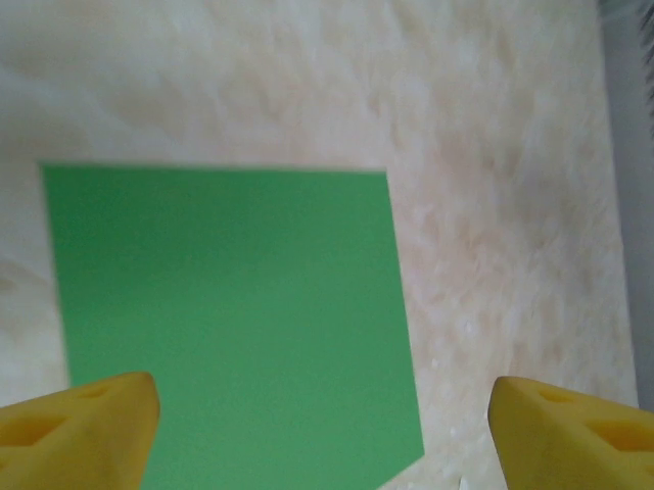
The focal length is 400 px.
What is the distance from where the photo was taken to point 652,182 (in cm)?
63.4

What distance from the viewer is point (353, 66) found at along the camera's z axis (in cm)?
26.1

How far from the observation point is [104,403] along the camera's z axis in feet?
0.24

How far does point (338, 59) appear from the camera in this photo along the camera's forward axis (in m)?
0.25

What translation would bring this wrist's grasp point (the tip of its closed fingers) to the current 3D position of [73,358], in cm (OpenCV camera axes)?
(-9.4, 0.7, 5.6)

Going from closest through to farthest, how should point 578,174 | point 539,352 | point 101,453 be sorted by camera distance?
point 101,453 → point 539,352 → point 578,174

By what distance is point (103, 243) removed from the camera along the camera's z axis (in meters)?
0.16

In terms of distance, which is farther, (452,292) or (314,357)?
(452,292)

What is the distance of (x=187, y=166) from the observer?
18.5 cm

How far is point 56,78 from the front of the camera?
15.4cm

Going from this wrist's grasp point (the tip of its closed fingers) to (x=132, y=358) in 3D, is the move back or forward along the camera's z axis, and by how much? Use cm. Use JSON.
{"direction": "forward", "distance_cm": 6.9}

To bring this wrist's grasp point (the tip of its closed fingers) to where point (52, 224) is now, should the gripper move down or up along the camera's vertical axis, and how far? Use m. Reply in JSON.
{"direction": "up", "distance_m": 0.043}

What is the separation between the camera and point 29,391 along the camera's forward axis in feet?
0.46

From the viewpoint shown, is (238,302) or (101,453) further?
(238,302)

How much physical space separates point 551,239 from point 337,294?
31.9cm

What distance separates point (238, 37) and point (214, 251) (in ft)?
0.37

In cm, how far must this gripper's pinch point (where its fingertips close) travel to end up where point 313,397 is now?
13.3

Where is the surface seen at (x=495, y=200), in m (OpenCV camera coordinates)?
(0.159, -0.044, 0.365)

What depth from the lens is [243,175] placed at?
20.3 centimetres

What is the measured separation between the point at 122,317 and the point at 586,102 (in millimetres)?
647

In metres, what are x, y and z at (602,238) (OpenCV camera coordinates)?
(0.389, -0.014, 0.548)

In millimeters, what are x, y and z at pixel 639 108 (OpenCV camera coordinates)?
(525, -230, 654)

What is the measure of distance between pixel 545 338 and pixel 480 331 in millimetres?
126

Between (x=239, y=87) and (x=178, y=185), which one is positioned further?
(x=239, y=87)

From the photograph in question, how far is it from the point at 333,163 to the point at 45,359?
17.2 centimetres

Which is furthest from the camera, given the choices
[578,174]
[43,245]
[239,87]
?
[578,174]

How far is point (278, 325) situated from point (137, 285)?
0.238ft
